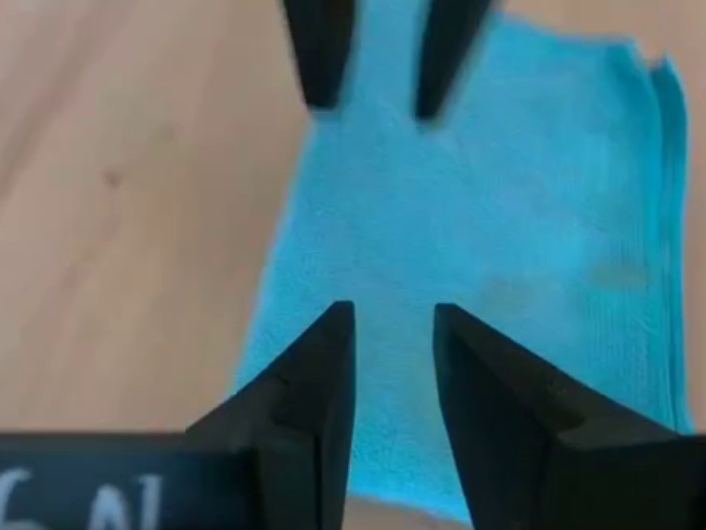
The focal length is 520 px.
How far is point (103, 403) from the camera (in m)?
0.151
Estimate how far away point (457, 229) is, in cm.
19.3
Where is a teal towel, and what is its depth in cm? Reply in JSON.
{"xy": [499, 213], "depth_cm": 19.9}
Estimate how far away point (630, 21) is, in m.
0.262
